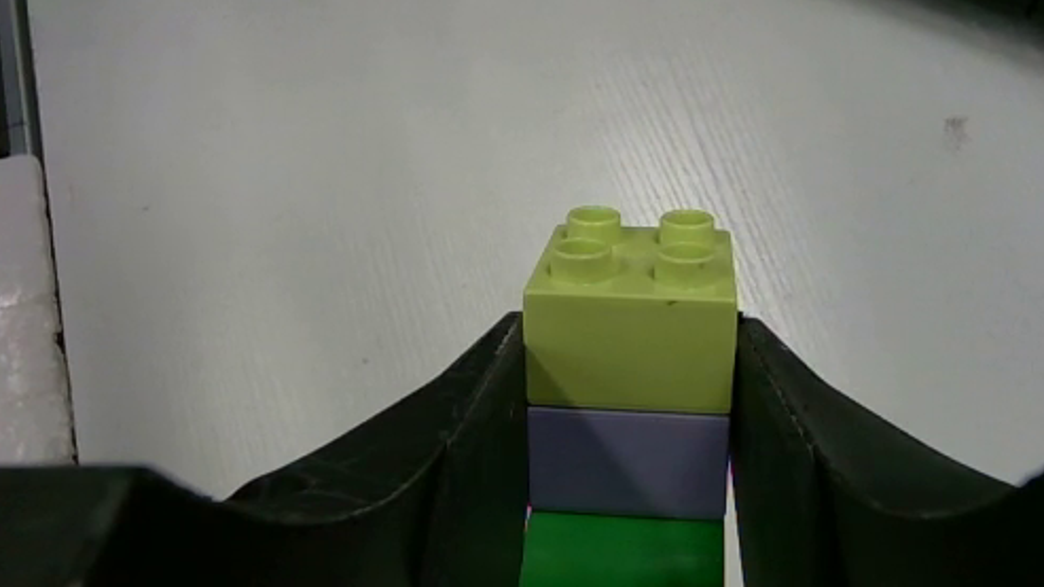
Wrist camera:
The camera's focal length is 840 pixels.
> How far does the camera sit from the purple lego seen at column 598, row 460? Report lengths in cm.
13.0
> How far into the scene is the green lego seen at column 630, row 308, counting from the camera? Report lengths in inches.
4.8
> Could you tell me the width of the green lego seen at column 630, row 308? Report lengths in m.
0.031
